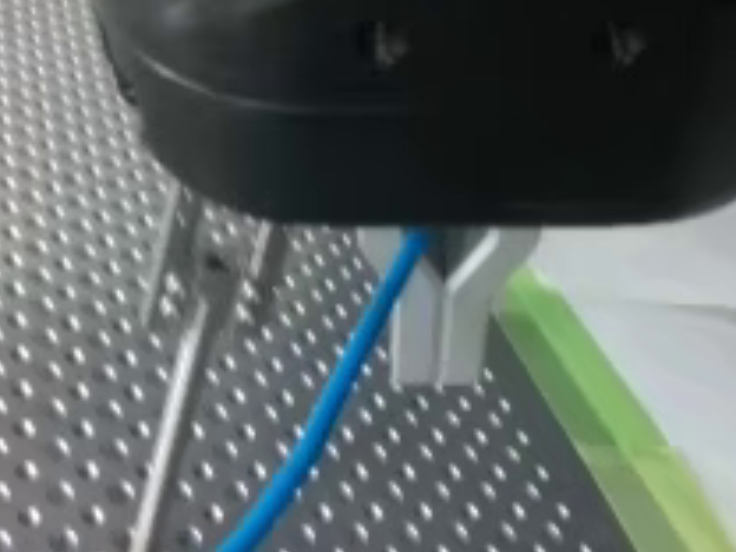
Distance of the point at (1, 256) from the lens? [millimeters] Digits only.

446

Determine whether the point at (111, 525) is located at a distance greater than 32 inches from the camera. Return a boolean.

False

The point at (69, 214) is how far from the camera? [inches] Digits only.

19.2

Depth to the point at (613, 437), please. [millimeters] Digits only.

472

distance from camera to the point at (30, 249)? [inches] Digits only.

18.1

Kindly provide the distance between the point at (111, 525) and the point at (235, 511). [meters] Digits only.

0.043

